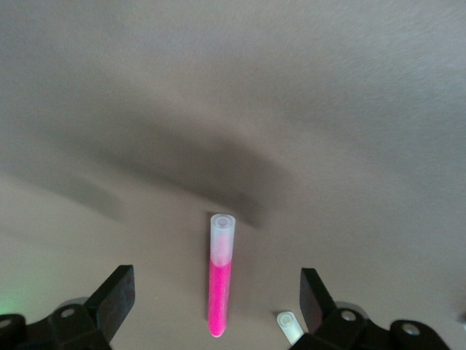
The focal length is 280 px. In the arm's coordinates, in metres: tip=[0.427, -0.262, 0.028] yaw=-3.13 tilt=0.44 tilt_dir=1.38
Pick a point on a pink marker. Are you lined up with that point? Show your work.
Pink marker: at (222, 224)
Spot straight below the gripper: (222, 251)
Offset right in the picture ≈ 0.000 m
Offset up in the picture ≈ 0.020 m
Picture right, in the arm's axes = (cos(yaw), sin(yaw)) = (cos(-3.13), sin(-3.13)) = (-1.000, -0.012)
Picture up, in the arm's axes = (-sin(yaw), cos(yaw)) = (0.012, -1.000)
Move = offset right · picture right + offset up · picture up = 0.000 · (-1.000, -0.012) + 0.020 · (0.012, -1.000) = (0.000, -0.020) m
Goal = tip + move = (0.427, -0.262) + (0.000, -0.020) = (0.427, -0.282) m
Distance to move = √(0.000² + (-0.020)²) = 0.02000 m
Lined up (within 0.02 m)? 0.02000 ≥ 0.02, so no
